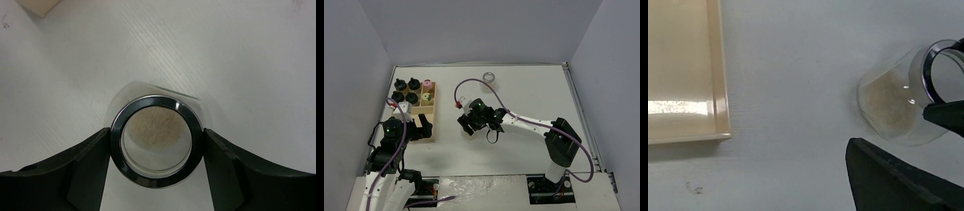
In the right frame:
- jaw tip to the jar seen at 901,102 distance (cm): 21.4
